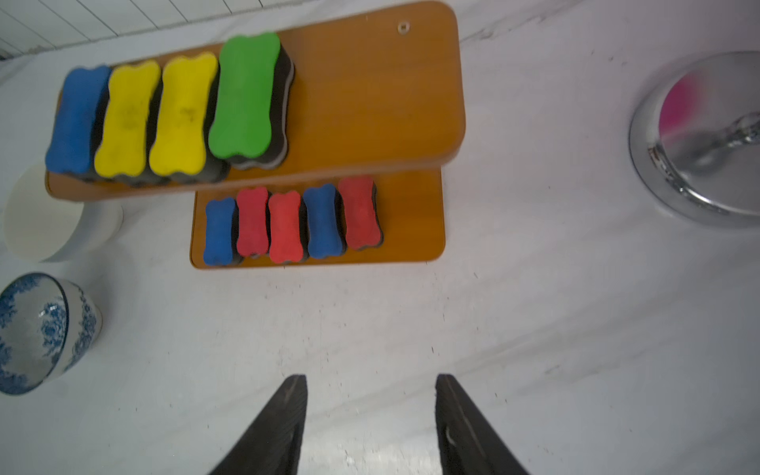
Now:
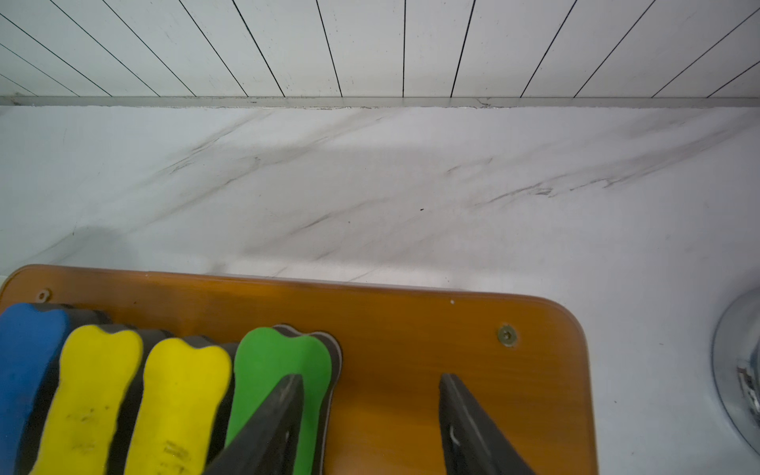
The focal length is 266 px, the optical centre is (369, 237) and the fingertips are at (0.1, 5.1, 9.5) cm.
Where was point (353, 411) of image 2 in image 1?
[305, 99]
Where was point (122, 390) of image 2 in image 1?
[150, 92]
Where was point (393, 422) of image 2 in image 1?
[331, 97]
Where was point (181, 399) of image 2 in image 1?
[187, 85]
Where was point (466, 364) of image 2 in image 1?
[376, 52]
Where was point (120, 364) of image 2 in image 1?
[147, 80]
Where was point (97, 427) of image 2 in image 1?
[137, 114]
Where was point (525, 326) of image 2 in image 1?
[415, 18]
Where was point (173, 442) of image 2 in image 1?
[185, 107]
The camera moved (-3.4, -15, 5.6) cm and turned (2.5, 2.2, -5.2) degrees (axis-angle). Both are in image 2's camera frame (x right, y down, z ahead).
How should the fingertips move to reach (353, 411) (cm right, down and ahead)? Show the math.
Same point in image 1: (305, 99)
Lens distortion: small
With the camera's turn undone = (305, 99) rotated by (-2.5, -2.2, 5.2) degrees = (308, 107)
Disparity in y = 107 − 411 = -304 px
Pixels from centre = 107 − 237 = -130 px
Depth = (focal length × move down − pixels from centre × move ahead) / disparity = (266 × (-15) − (-130) × 5.6) / (-304) = (-3990 − (-728)) / (-304) = -3262 / (-304) = 10.7 cm
Right of the camera ≈ -0.6 cm
Down from the camera ≈ 6.5 cm
From the fingertips = (right, down, depth) − fingertips = (-0.6, 6.5, 10.7) − (0.1, 5.1, 9.5) = (-0.7, 1.4, 1.2) cm
Would the fingertips close on that exact spot? no
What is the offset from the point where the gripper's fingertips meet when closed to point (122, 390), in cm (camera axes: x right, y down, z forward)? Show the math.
Same point in image 1: (150, 92)
Lens distortion: small
With the camera's turn undone = (150, 92) rotated by (-2.5, -2.2, 5.2) degrees = (152, 83)
Disparity in y = 83 − 390 = -307 px
Pixels from centre = 83 − 237 = -154 px
Depth = (focal length × move down − pixels from centre × move ahead) / disparity = (266 × (-15) − (-154) × 5.6) / (-307) = (-3990 − (-862.4)) / (-307) = -3127.6 / (-307) = 10.2 cm
Right of the camera ≈ -9.5 cm
Down from the camera ≈ 5.5 cm
From the fingertips = (right, down, depth) − fingertips = (-9.5, 5.5, 10.2) − (0.1, 5.1, 9.5) = (-9.6, 0.4, 0.7) cm
Would the fingertips close on that exact spot? no
